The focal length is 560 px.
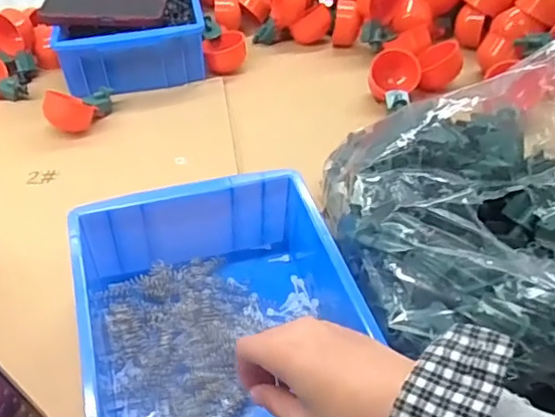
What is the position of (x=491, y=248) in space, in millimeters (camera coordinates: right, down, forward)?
(159, 32, 439)

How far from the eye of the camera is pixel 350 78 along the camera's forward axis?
0.84m

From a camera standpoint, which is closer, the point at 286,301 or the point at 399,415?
the point at 399,415

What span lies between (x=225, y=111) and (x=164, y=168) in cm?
13.2

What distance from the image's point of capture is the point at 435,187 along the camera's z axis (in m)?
0.49

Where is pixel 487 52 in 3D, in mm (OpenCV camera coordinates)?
(274, -203, 801)

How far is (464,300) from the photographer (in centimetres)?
40.4

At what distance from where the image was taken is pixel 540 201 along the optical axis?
504 millimetres

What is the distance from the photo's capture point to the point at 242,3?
912 millimetres

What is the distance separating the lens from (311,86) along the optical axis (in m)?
0.82

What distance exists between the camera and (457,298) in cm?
40.6

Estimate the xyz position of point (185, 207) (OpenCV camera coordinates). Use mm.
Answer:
(-83, 0, 494)

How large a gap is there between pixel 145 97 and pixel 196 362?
451mm

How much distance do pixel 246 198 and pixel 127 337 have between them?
16.0cm

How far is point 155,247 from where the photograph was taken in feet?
1.67

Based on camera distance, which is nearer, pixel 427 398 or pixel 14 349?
pixel 427 398

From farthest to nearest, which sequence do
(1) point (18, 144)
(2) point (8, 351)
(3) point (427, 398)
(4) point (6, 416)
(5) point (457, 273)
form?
1. (1) point (18, 144)
2. (2) point (8, 351)
3. (5) point (457, 273)
4. (4) point (6, 416)
5. (3) point (427, 398)

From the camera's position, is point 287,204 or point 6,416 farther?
point 287,204

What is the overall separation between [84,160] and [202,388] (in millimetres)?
377

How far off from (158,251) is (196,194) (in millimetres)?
69

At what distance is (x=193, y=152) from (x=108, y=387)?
0.35 meters

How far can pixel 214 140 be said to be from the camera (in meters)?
0.71

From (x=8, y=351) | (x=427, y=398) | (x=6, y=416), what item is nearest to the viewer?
(x=427, y=398)
